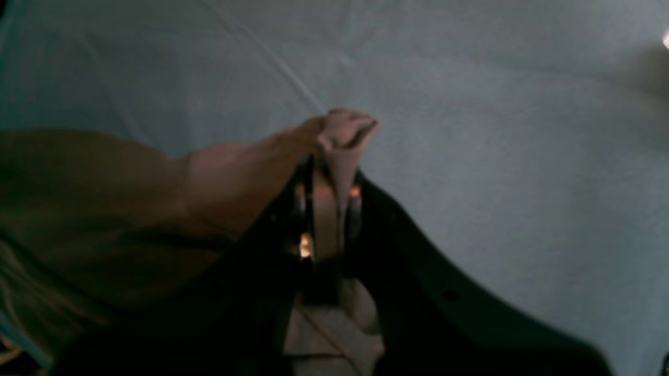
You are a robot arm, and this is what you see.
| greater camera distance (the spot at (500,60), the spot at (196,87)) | spot at (196,87) |
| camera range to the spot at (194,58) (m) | 0.247 |
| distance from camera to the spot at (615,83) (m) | 0.172 |
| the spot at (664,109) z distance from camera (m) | 0.166 |
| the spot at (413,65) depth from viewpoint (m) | 0.201 |
